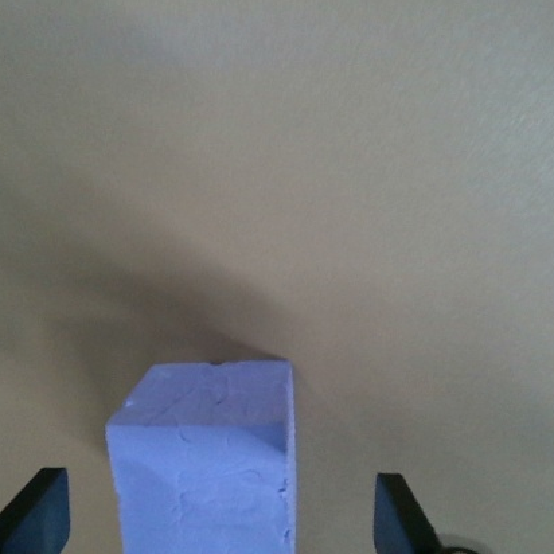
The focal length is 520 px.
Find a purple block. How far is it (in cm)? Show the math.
Pixel: (202, 444)
Edge pixels: (112, 467), (295, 467)
Size in pixels = 295 - 112 = 183 px
Real size ≈ 5.6 cm
Depth = focal length * real size / size in pixels = 520 * 5.6 / 183 = 15.9 cm
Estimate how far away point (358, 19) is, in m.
0.170
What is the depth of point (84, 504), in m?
0.255
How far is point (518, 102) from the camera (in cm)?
17.5
